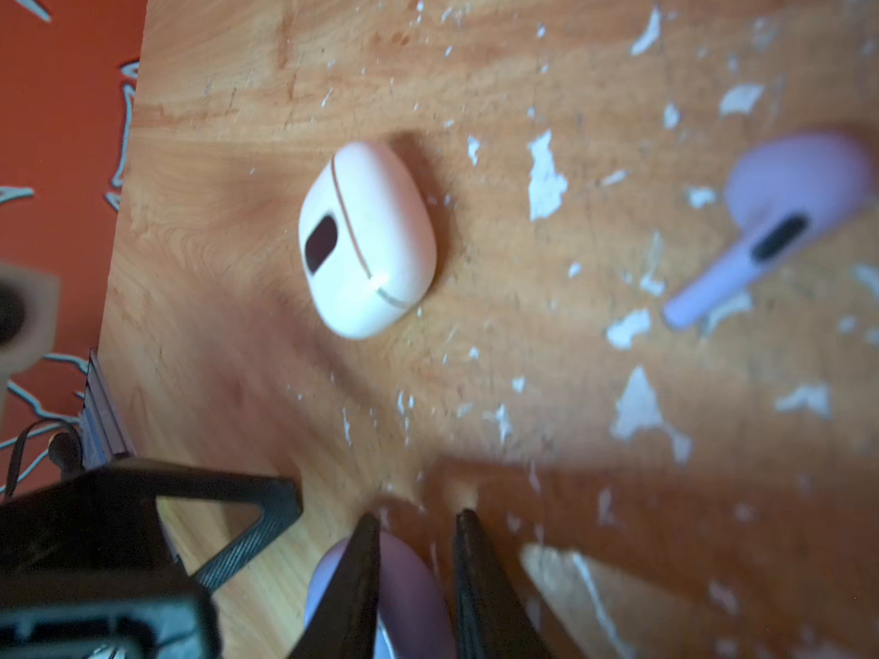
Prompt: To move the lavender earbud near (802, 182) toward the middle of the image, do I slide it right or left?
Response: left

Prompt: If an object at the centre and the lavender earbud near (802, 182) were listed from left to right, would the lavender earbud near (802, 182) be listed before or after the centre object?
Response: after

